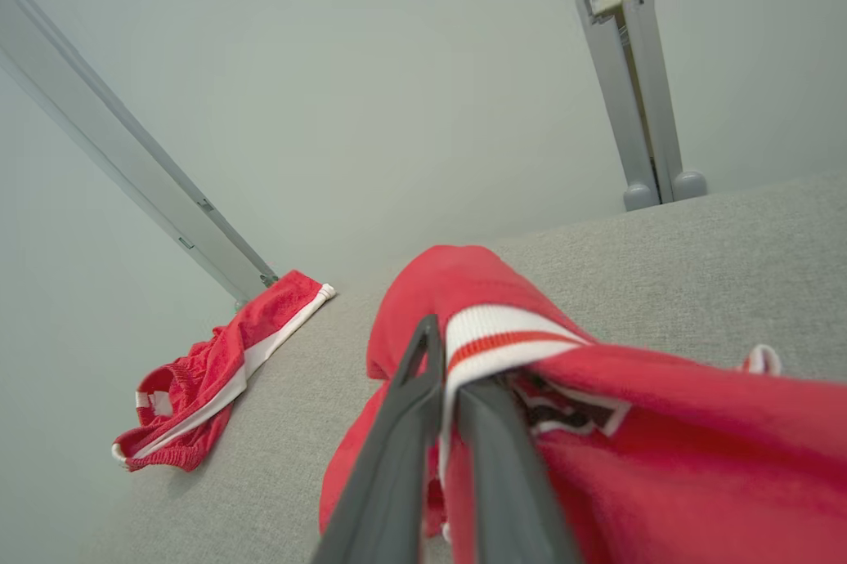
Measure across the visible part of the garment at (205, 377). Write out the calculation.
Physical span ~ 28.8 cm
Opposite edges: (132, 470), (291, 271)
Apparent span = sqrt((291 - 132)**2 + (470 - 271)**2) = 255 px
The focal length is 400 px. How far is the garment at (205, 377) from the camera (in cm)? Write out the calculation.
Distance from the camera = focal length * physical span / apparent span = 400 * 28.8 / 255 = 45.2 cm
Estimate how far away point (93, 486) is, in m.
0.801
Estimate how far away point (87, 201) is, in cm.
85.4
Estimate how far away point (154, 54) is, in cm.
76.9
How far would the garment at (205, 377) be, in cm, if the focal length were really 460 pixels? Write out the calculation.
Distance from the camera = focal length * physical span / apparent span = 460 * 28.8 / 255 = 52.0 cm
